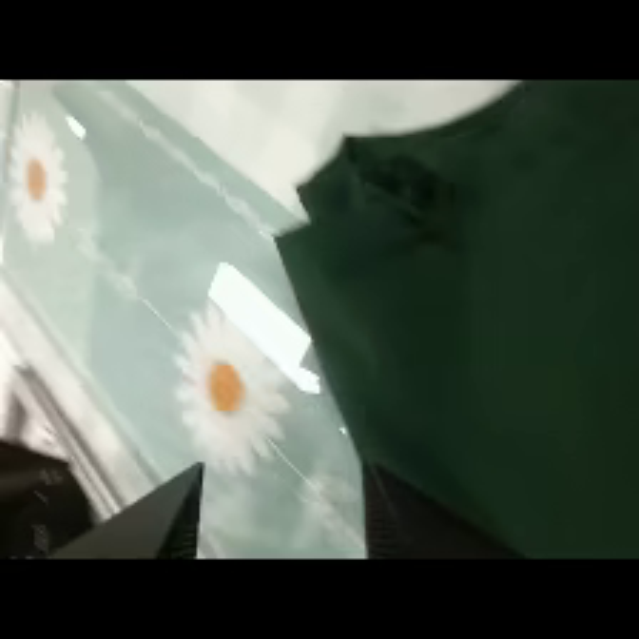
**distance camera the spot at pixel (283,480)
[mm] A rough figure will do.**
429 mm

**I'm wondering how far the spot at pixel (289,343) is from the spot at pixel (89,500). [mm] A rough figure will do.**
353 mm

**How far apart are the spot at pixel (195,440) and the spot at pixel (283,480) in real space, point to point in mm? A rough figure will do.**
100 mm

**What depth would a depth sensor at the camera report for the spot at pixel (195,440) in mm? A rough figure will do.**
501 mm

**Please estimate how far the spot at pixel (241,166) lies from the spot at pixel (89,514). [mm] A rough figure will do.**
405 mm

